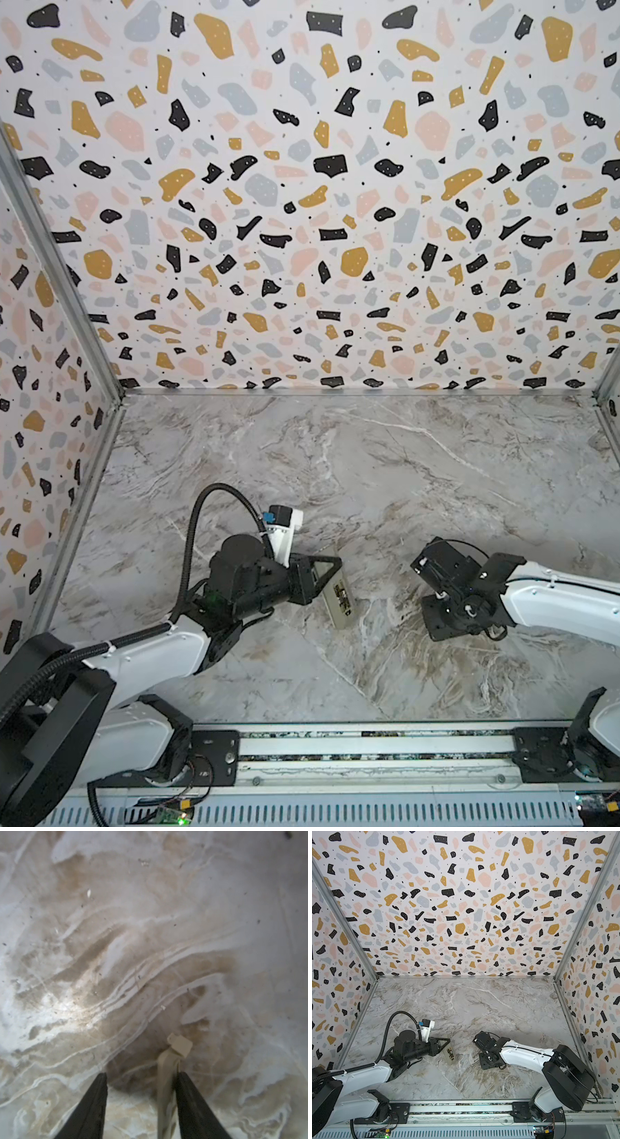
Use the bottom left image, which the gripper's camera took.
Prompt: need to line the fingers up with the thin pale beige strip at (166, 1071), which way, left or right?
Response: right

